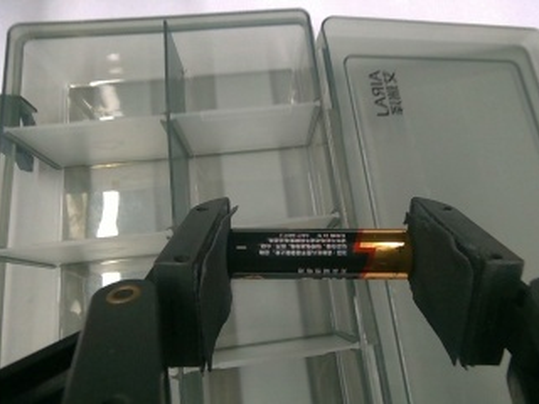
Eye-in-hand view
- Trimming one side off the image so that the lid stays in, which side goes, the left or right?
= left
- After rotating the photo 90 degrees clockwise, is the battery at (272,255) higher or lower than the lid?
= higher
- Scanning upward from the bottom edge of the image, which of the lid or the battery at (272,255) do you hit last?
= the lid
